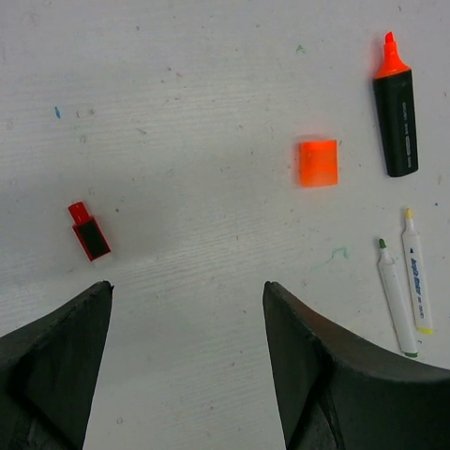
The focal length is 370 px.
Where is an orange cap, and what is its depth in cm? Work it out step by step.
Location: (318, 166)
Edges: (317, 140), (319, 185)
Apparent size = √((319 - 317)² + (185 - 140)²) = 45 px
True size ≈ 3.0 cm
Depth = focal length × true size / apparent size = 370 × 3.0 / 45 = 24.7 cm
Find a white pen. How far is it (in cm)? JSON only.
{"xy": [412, 246], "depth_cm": 29.1}
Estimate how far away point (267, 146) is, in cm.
24.6
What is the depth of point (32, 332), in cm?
9.3
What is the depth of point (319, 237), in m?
0.270
